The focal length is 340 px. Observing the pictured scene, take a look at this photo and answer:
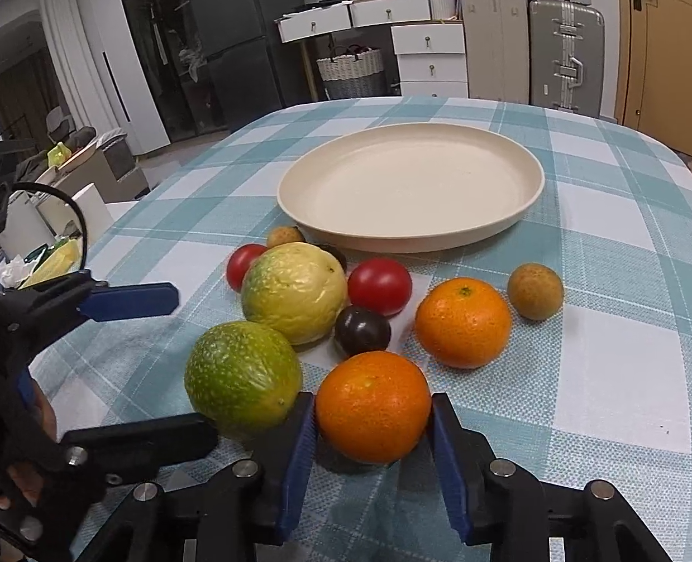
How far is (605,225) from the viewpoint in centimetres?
19.6

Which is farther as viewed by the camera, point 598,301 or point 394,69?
point 394,69

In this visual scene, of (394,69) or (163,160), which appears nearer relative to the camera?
(394,69)

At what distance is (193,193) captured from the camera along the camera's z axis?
371 millimetres

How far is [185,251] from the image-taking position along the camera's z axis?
27.1 cm

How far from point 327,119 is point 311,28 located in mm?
1926

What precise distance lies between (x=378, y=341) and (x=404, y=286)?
3.3cm

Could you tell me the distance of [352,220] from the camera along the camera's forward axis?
0.241 meters

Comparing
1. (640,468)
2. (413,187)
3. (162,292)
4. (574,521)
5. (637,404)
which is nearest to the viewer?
(574,521)

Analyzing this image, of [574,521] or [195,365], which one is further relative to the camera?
[195,365]

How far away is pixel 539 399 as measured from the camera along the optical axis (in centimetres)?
12.1

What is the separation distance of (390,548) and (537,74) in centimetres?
203.8

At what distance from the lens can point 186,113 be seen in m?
3.014

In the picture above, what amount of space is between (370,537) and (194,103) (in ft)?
12.168

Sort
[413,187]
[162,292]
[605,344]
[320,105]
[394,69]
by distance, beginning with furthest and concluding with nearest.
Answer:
[394,69] → [320,105] → [413,187] → [162,292] → [605,344]

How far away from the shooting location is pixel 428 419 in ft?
0.346

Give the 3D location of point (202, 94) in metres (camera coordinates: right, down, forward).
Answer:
(-1.395, -1.828, 2.740)

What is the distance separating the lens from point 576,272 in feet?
0.554

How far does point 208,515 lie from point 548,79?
205.4cm

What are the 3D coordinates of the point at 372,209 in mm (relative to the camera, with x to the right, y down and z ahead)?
(19, -53, 247)

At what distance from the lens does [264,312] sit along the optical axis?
0.139 m

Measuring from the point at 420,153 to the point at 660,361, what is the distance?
26.4cm

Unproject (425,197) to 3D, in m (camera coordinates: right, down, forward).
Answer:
(0.059, -0.064, 0.247)
